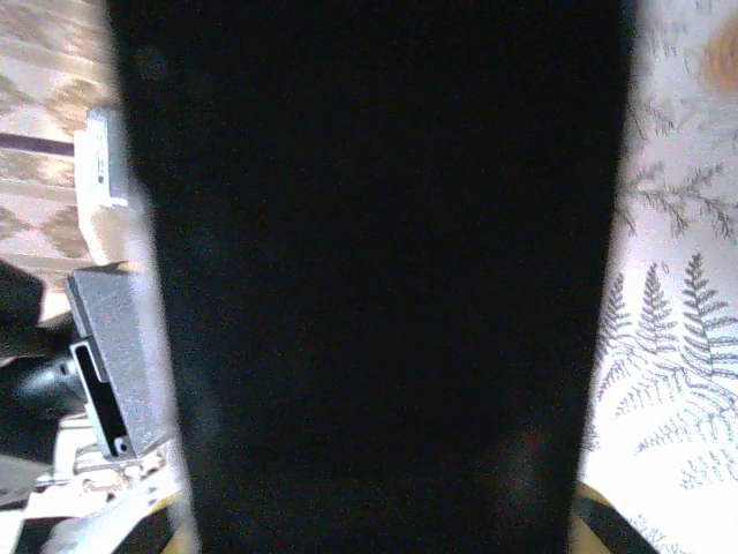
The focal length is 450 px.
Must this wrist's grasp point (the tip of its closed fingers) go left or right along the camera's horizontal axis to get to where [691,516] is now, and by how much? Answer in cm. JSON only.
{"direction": "right", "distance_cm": 14.0}

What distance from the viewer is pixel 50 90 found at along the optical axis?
453mm

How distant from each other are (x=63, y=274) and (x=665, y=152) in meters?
0.60

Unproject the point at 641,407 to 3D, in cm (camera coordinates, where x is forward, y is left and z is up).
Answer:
(22.0, -13.3, -6.5)

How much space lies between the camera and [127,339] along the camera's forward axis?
0.13 meters

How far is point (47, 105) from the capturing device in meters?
0.46

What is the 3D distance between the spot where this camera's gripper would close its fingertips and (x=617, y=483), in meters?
0.20

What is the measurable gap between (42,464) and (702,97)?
370 millimetres

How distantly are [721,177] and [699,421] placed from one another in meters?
0.11

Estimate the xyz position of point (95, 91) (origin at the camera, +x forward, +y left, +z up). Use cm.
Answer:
(46.8, 29.2, 19.4)

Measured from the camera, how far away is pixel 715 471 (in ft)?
0.62

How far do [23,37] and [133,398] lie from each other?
1.555 ft

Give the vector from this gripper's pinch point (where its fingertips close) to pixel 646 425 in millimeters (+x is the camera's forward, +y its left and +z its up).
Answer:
(124, -133, -37)

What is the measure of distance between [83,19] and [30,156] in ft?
0.49

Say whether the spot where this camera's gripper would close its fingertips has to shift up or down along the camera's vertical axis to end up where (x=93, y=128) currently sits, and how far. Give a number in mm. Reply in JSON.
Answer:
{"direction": "up", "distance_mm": 95}

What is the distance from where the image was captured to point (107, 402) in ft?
0.46

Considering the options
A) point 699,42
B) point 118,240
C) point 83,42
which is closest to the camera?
point 118,240

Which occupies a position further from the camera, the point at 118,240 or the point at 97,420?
the point at 118,240

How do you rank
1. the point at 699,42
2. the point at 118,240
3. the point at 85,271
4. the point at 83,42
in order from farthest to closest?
1. the point at 83,42
2. the point at 699,42
3. the point at 118,240
4. the point at 85,271

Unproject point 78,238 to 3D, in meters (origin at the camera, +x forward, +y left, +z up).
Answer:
(0.526, 0.346, 0.045)

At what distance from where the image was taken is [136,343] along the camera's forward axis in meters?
0.13

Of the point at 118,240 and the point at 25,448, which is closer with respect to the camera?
the point at 118,240

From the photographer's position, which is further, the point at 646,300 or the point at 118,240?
the point at 646,300

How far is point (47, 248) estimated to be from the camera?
0.51 meters

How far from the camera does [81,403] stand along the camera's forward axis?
20.8 centimetres

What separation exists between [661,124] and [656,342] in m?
0.11

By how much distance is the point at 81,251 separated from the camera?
0.53 metres
